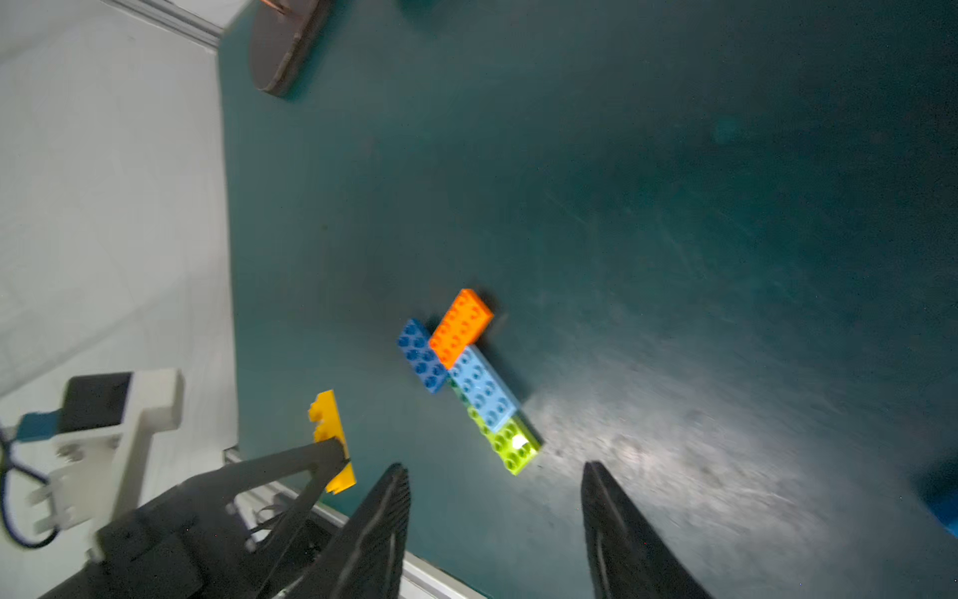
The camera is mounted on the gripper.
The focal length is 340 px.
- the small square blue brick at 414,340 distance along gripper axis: 21.0 cm
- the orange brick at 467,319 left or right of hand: left
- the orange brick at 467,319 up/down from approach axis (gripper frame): down by 5.9 cm
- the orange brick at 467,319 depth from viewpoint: 29.3 cm
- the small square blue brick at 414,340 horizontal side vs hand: left
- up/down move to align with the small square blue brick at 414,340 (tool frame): down by 9.2 cm
